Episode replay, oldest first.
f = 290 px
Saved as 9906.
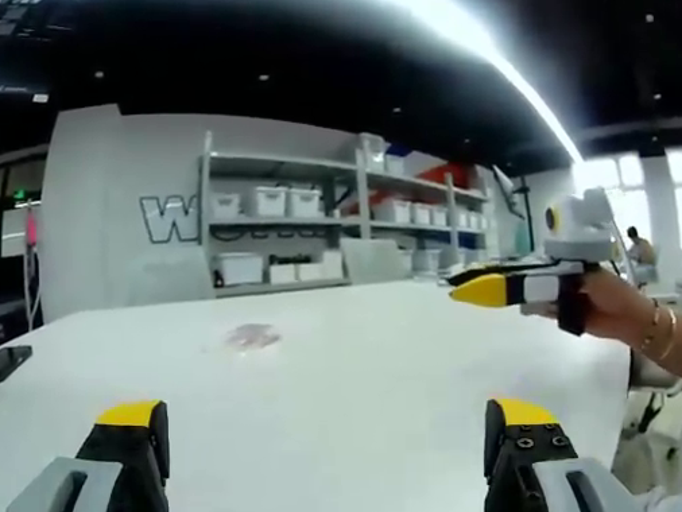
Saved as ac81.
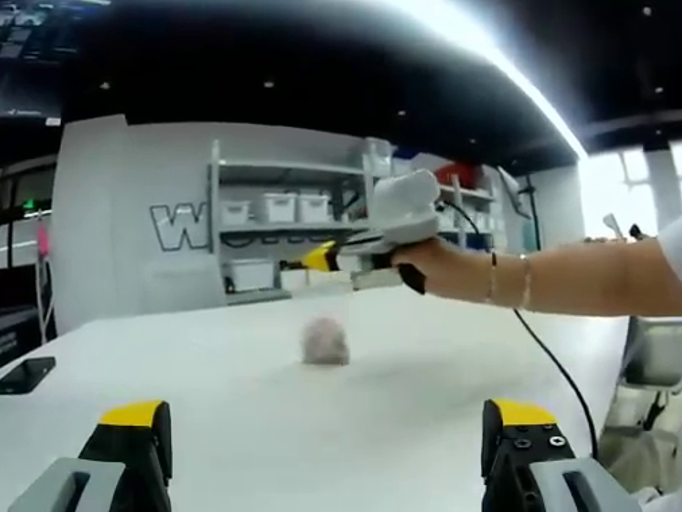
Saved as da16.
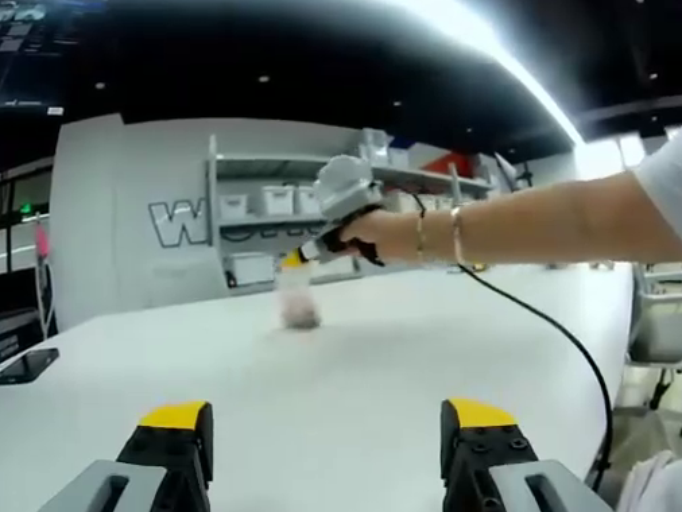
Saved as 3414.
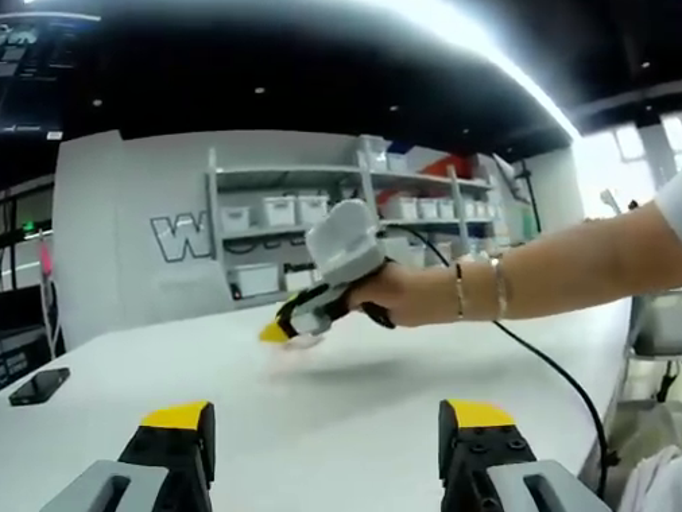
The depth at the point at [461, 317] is 0.271 metres.
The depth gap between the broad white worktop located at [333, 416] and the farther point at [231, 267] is 2.570 metres.
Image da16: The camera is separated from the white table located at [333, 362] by 0.294 metres.
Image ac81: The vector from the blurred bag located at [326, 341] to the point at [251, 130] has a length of 3.232 metres.
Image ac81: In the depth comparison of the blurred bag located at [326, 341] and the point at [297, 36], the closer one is the blurred bag located at [326, 341].
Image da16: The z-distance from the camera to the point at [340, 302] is 0.729 metres.
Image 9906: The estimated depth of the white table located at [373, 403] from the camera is 0.222 metres.
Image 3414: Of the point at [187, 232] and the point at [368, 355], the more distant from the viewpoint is the point at [187, 232].
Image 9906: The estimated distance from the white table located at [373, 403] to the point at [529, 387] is 0.151 metres.
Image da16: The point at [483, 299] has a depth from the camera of 0.526 metres.
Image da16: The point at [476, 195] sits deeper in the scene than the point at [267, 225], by 1.833 metres.
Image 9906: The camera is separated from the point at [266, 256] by 2.908 metres.
